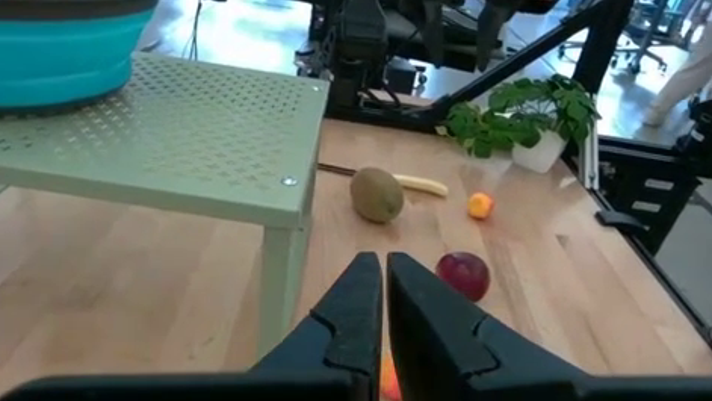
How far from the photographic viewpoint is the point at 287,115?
35.9 cm

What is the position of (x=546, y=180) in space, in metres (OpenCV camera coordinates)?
(0.268, -0.028, 0.701)

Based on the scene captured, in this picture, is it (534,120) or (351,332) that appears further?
(534,120)

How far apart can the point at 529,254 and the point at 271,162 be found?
1.145 ft

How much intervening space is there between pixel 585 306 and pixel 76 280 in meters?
0.45

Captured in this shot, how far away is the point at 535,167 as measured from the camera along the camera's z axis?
714 millimetres

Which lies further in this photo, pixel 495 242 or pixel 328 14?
pixel 328 14

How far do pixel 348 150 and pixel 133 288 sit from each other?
1.191ft

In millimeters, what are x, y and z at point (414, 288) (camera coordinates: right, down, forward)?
(10, 15, 87)

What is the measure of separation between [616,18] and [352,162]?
1.408 ft

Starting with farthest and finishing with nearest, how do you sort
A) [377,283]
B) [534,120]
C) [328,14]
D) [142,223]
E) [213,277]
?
[328,14] → [534,120] → [142,223] → [213,277] → [377,283]

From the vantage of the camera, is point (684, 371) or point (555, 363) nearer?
point (555, 363)

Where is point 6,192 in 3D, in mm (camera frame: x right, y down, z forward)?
(-347, -7, 466)

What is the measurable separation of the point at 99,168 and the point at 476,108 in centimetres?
58.6

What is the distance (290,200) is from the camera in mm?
259

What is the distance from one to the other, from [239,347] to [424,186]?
326 millimetres

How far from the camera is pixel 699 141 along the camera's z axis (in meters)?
0.80

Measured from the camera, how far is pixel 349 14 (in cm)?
71.1

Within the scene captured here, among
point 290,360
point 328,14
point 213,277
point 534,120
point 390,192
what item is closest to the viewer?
point 290,360

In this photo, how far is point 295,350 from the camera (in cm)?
6.4

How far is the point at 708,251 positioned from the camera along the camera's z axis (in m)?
2.40

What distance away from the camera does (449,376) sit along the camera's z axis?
6.5 cm

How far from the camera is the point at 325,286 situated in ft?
1.43
